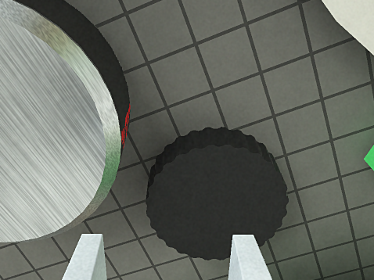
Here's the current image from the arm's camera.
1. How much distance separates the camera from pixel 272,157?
The camera's distance to pixel 272,157 comes out to 153 mm.
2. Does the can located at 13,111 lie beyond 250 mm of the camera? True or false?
false
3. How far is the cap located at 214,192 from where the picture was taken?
Seen from the camera, the cap located at 214,192 lies at a depth of 146 mm.
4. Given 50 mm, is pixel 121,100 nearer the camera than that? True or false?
false
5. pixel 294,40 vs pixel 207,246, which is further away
Of the two, pixel 294,40 and pixel 207,246, the farther is pixel 207,246.
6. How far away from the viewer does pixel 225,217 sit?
Relative to the camera, pixel 225,217 sits at a depth of 151 mm.
